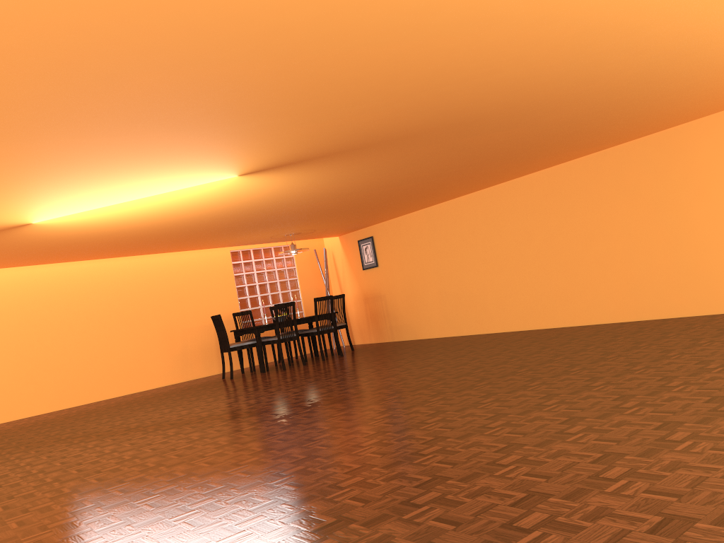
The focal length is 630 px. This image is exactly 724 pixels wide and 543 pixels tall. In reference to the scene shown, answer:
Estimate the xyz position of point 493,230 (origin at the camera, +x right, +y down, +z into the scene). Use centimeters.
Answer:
(155, -49, 740)

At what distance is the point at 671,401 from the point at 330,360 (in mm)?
5320

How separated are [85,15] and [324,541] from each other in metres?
1.79

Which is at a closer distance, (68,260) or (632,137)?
(632,137)

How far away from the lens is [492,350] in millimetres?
5811

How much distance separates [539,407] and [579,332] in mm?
3185

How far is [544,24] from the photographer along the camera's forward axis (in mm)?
2743

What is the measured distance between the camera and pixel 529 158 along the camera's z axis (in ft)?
19.4

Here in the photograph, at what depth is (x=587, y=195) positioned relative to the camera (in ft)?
21.0

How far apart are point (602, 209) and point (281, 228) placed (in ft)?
12.1

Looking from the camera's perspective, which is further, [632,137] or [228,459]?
[632,137]

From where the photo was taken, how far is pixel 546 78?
3.53 metres

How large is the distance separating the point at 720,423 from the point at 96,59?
2646 millimetres

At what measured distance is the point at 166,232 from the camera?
6.51 meters

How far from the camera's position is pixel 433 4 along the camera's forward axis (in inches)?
92.9

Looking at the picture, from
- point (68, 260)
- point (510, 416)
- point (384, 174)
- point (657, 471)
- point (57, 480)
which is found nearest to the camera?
point (657, 471)

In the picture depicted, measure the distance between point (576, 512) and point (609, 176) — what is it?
5.11 m

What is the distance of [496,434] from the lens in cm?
268

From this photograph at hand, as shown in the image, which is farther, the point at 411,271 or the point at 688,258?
the point at 411,271

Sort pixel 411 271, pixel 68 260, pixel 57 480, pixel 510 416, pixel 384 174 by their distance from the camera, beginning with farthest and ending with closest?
pixel 411 271 > pixel 68 260 > pixel 384 174 > pixel 57 480 > pixel 510 416

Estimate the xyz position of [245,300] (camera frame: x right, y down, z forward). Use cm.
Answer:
(-171, 42, 921)

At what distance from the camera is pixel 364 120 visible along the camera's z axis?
12.2 ft

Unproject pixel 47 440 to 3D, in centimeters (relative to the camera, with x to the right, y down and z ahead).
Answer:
(-252, 135, 504)
